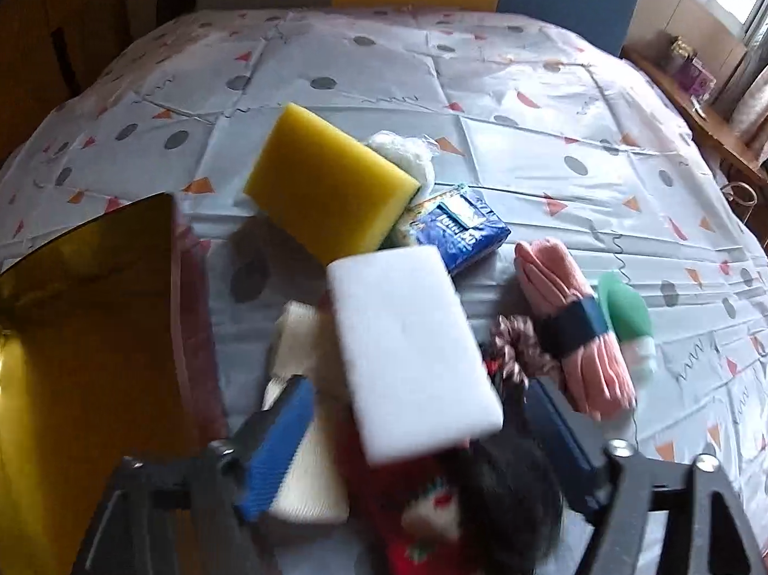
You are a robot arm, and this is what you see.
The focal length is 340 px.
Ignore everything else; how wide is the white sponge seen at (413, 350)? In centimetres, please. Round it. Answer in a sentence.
A grasp on the white sponge seen at (413, 350) requires a jaw opening of about 6 centimetres.
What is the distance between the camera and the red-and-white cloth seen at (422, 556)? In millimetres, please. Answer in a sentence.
The red-and-white cloth seen at (422, 556) is at a depth of 121 millimetres.
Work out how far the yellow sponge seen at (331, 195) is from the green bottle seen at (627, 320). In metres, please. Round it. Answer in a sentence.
The actual distance between the yellow sponge seen at (331, 195) and the green bottle seen at (627, 320) is close to 0.21 metres.
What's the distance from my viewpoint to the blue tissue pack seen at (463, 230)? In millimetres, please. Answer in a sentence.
The blue tissue pack seen at (463, 230) is at a depth of 211 millimetres.
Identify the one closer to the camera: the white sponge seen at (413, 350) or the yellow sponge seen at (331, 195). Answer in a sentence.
Measured from the camera, the closer of the white sponge seen at (413, 350) and the yellow sponge seen at (331, 195) is the white sponge.
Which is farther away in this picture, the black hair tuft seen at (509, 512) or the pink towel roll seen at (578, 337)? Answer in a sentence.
Comparing the black hair tuft seen at (509, 512) with the pink towel roll seen at (578, 337), the object at greater depth is the pink towel roll.
